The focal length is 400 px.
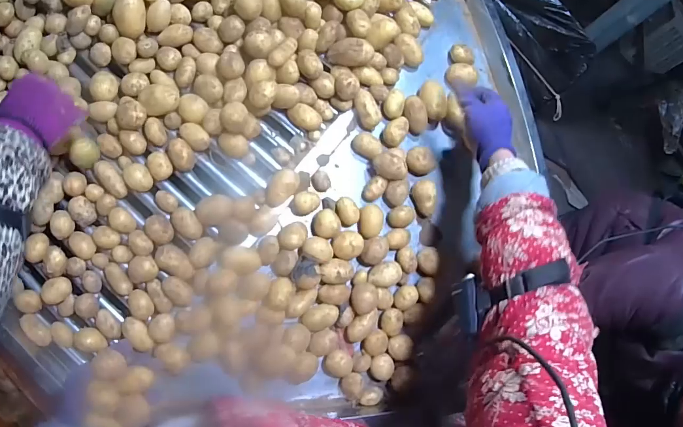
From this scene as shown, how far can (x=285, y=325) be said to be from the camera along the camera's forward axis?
21.66 inches

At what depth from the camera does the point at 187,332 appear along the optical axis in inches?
19.89

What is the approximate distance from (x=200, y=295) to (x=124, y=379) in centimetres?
15.6

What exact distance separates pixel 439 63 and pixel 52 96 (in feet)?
1.97

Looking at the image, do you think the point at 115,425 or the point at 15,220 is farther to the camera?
the point at 115,425

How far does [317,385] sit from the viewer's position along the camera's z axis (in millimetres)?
556

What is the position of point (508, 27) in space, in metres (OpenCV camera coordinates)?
(0.376, -0.381, 0.747)

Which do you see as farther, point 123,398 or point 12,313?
point 12,313

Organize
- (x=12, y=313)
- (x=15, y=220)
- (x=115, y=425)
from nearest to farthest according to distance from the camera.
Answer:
(x=15, y=220)
(x=115, y=425)
(x=12, y=313)

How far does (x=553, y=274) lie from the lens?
0.38m

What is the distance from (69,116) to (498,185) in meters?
0.50

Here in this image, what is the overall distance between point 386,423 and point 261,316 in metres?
0.26

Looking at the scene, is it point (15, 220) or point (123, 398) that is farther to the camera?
point (123, 398)

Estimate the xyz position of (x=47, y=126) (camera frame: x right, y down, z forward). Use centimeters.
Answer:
(-29.6, -8.6, 32.3)

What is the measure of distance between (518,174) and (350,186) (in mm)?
246

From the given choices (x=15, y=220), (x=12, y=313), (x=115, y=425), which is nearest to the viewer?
(x=15, y=220)

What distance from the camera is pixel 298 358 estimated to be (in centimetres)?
50.3

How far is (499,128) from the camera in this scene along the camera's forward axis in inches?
20.19

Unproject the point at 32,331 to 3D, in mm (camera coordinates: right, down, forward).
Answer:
(-420, 180, 424)

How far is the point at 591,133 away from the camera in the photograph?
164.0 cm

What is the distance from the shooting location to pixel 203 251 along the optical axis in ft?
1.67

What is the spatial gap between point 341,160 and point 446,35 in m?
0.32

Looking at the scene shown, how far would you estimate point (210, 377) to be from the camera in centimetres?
54.7
